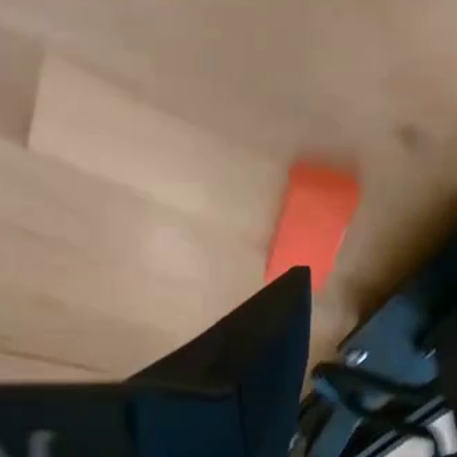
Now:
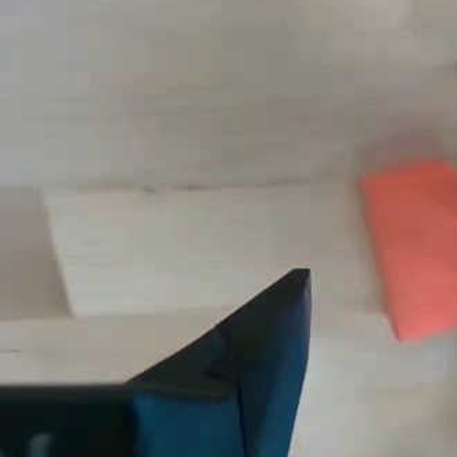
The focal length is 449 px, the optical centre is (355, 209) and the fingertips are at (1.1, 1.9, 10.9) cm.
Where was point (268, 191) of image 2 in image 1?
[222, 144]
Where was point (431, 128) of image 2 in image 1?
[360, 158]
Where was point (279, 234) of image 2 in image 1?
[214, 174]
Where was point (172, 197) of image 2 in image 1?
[148, 111]
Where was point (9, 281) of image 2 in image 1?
out of view
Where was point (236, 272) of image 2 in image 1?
[172, 181]
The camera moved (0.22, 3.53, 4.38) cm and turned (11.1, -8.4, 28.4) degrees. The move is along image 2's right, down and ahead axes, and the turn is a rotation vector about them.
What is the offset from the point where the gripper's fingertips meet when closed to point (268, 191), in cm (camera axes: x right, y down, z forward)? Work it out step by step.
Same point in image 1: (222, 144)
Lens distortion: small
Corrected for the turn = (222, 144) rotated by (-11.1, 8.4, -28.4) degrees = (295, 282)
Shift in y = 282 − 191 = 91 px
Pixels from centre = 282 − 209 = 73 px
Depth = (focal length × move down − pixels from centre × move ahead) / shift = (449 × 3.53 − 73 × 4.38) / 91 = (1584.97 − 319.74) / 91 = 1265.23 / 91 = 13.9 cm
Right of the camera = (x − centre x) × depth / focal length = (268 − 355) × 13.9 / 449 = -2.7 cm
Down from the camera = (y − centre y) × depth / focal length = (191 − 209) × 13.9 / 449 = -0.6 cm
From the fingertips = (right, down, depth) − fingertips = (-2.7, -0.6, 13.9) − (1.1, 1.9, 10.9) = (-3.8, -2.5, 3.0) cm
Between the fingers? no
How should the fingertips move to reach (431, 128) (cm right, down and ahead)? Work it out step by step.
Same point in image 1: (360, 158)
Lens distortion: small
Corrected for the turn = (360, 158) rotated by (-11.1, 8.4, -28.4) degrees = (420, 229)
Shift in y = 229 − 128 = 101 px
Pixels from centre = 229 − 209 = 20 px
Depth = (focal length × move down − pixels from centre × move ahead) / shift = (449 × 3.53 − 20 × 4.38) / 101 = (1584.97 − 87.6) / 101 = 1497.37 / 101 = 14.8 cm
Right of the camera = (x − centre x) × depth / focal length = (431 − 355) × 14.8 / 449 = 2.5 cm
Down from the camera = (y − centre y) × depth / focal length = (128 − 209) × 14.8 / 449 = -2.7 cm
From the fingertips = (right, down, depth) − fingertips = (2.5, -2.7, 14.8) − (1.1, 1.9, 10.9) = (1.4, -4.6, 3.9) cm
Between the fingers? no
